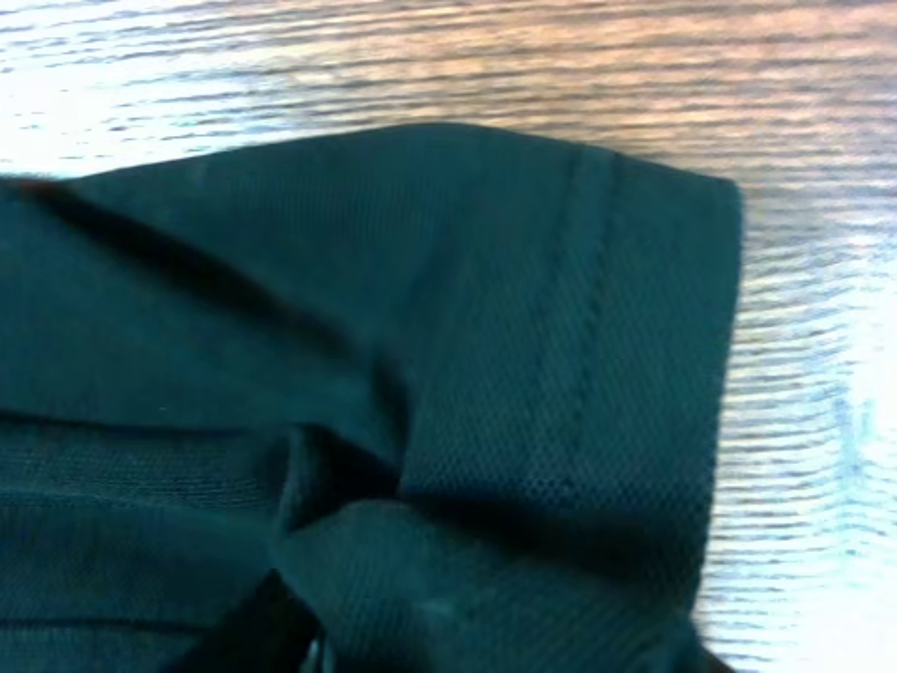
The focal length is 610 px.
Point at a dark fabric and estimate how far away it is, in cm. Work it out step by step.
Position in the image: (329, 357)
Endpoints: (303, 141), (303, 604)
Size in pixels = 604 - 141 = 463 px
Physical size: about 6.6 cm
Depth = focal length * physical size / size in pixels = 610 * 6.6 / 463 = 8.7 cm
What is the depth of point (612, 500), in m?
0.07
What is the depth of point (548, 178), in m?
0.08
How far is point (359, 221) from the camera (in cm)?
8.8
